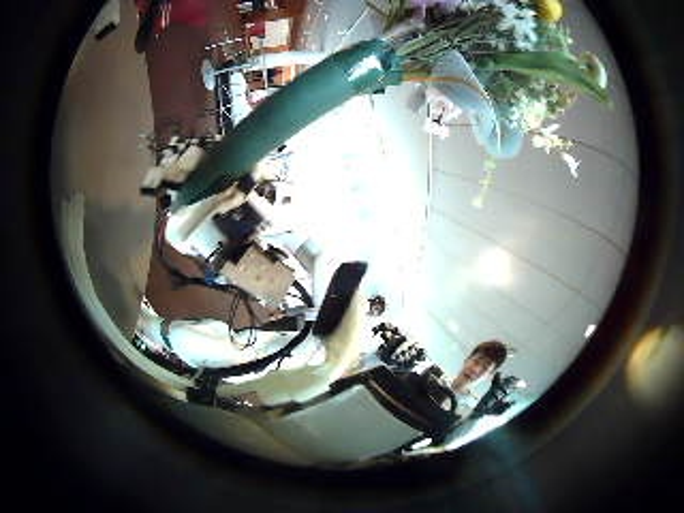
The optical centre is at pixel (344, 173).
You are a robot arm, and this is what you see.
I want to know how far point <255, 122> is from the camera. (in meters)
I'd say 0.096 m.
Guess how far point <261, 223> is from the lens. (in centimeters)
12.4 cm.
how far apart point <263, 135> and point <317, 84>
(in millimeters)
About 49 mm apart.
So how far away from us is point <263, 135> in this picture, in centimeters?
Estimated at 10.1 cm.
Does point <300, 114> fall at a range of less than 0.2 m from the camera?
yes
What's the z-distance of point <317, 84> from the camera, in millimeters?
97 mm.
